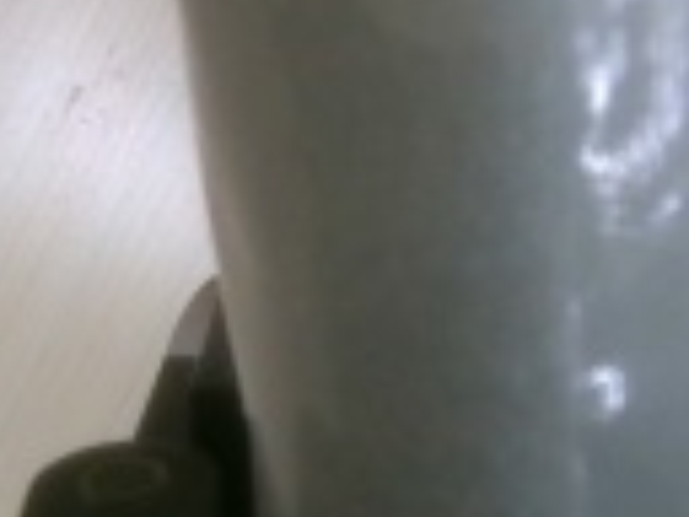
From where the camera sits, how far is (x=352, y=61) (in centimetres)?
6.1

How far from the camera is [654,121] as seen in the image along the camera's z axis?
62 millimetres

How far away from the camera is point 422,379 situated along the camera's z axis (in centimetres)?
6.3

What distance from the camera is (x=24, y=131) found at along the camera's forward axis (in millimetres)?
319

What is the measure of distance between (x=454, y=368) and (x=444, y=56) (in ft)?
0.05

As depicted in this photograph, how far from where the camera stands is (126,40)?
35.1 cm

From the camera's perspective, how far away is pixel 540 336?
0.204ft

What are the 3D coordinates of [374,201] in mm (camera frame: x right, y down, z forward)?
(2, -3, 63)

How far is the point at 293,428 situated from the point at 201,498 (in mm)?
10

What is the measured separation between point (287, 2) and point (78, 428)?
41.3cm

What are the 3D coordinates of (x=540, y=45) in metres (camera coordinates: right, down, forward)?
(0.010, -0.011, 0.059)

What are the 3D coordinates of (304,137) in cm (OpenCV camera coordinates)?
(-0.2, -0.7, 6.4)

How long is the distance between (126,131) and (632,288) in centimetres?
32.9

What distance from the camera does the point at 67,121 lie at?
340 mm

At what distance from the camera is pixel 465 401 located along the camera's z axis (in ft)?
0.21

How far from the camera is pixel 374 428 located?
6.5 cm
